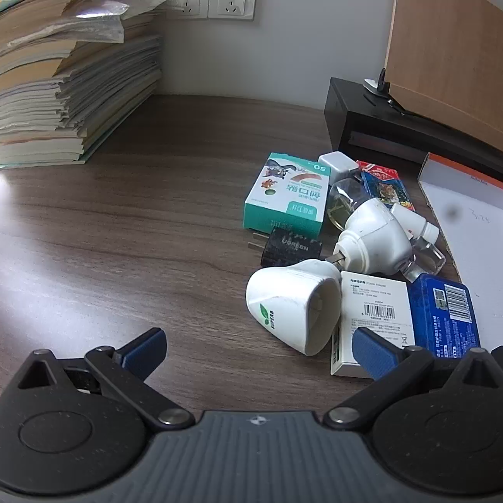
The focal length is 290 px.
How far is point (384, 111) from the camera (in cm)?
34.5
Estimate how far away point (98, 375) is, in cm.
7.6
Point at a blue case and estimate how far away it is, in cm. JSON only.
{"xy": [440, 304], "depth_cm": 19.6}
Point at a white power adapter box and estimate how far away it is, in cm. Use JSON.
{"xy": [374, 303], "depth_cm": 20.0}
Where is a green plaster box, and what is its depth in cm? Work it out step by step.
Location: (288, 192)
Endpoints: (250, 189), (325, 201)
Size in the image = √((325 - 250)² + (201 - 189)²) = 76 px
Real size ≈ 7.0 cm
Distance = focal length × real size / size in the image = 290 × 7.0 / 76 = 26.7 cm
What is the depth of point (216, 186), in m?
0.308
